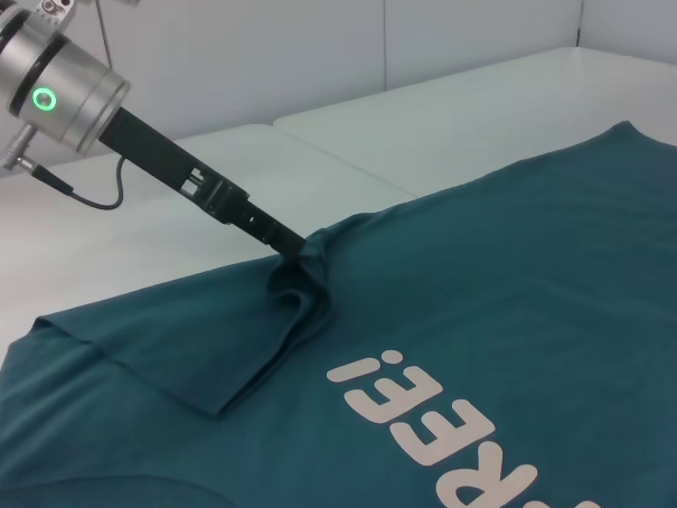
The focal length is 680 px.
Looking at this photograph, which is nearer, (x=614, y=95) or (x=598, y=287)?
(x=598, y=287)

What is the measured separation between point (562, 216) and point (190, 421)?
0.372 meters

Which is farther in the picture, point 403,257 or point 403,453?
point 403,257

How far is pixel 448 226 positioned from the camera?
1.966 ft

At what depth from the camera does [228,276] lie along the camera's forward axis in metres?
0.540

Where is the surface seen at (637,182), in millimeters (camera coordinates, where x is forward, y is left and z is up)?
(651, -287, 68)

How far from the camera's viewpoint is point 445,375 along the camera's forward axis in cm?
41.8

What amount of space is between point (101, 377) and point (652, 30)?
958 mm

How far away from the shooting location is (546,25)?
1.150 metres

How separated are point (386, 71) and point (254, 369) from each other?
687 millimetres

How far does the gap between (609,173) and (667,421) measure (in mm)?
362

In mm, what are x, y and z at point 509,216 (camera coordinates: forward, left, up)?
(607, -154, 34)

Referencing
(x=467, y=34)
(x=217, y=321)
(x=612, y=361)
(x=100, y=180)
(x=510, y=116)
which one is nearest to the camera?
(x=612, y=361)

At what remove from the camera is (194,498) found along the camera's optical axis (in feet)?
1.132

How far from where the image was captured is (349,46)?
96.5cm

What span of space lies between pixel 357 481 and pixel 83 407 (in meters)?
0.177

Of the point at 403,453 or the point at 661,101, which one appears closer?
the point at 403,453

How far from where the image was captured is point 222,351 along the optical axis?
1.492ft

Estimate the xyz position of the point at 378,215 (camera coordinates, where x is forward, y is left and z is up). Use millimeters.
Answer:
(621, -37, 36)

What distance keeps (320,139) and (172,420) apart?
1.659 feet

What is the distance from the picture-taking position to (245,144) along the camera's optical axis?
0.837 m

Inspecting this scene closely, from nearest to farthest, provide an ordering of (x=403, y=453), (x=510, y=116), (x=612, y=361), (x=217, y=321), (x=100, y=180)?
(x=403, y=453) → (x=612, y=361) → (x=217, y=321) → (x=100, y=180) → (x=510, y=116)

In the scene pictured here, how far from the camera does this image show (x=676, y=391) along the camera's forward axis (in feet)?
1.278
